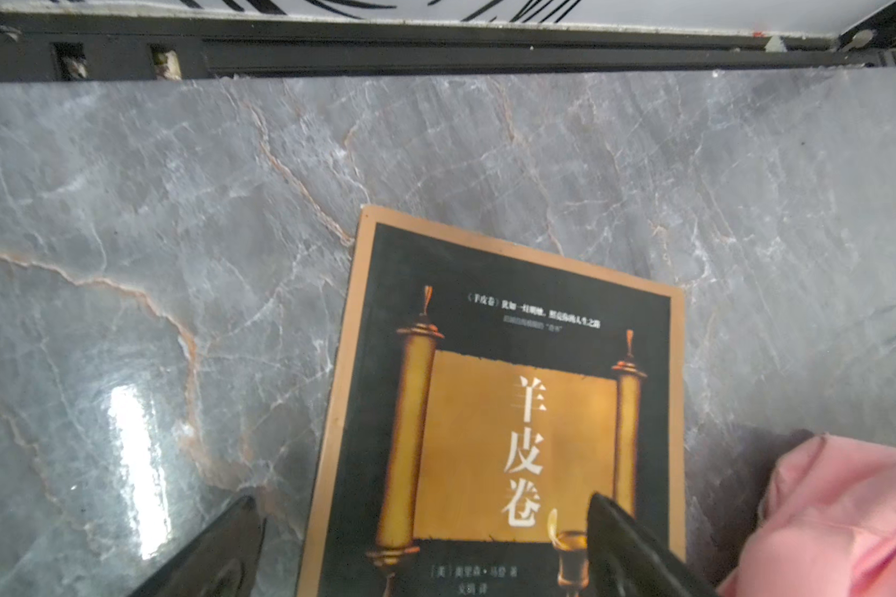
Measured at the fingertips, my distance to the pink fabric seen at (842, 559) is 158 mm.
